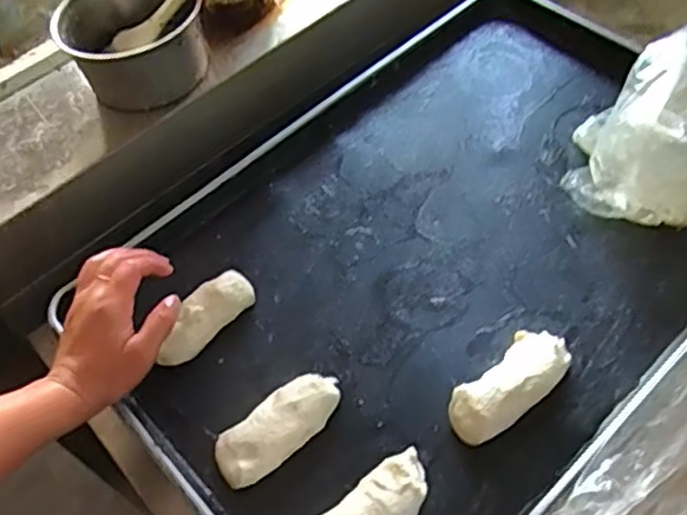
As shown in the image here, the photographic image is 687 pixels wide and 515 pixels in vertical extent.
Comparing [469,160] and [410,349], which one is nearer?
[410,349]

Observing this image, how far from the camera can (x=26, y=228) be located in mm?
593

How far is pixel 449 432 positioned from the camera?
519 mm

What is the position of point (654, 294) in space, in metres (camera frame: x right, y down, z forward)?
(0.253, 0.030, 0.567)

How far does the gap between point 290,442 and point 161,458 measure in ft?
0.30

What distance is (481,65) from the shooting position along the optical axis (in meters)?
0.73

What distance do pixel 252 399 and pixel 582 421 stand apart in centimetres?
25.0

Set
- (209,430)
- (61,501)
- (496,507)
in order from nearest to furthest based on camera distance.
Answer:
(496,507), (209,430), (61,501)

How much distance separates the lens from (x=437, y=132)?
27.09 inches

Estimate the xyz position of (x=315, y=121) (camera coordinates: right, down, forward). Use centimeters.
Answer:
(-2.7, -13.3, 67.8)

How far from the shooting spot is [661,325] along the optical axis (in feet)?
1.80

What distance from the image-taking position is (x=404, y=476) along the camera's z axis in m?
0.48

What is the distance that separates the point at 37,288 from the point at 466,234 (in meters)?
0.40

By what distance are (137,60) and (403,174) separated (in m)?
0.26

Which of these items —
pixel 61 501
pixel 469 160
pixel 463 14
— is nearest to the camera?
pixel 469 160

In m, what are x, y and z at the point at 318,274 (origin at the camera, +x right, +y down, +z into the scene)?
(-0.022, 0.015, 0.612)

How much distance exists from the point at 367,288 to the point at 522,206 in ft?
0.54

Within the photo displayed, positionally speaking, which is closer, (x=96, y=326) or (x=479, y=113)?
(x=96, y=326)

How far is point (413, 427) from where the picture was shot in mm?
527

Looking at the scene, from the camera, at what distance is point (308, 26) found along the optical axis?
70.6cm

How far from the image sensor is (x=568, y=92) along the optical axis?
713 millimetres

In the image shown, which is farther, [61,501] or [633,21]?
[61,501]

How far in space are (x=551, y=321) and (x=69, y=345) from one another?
374mm
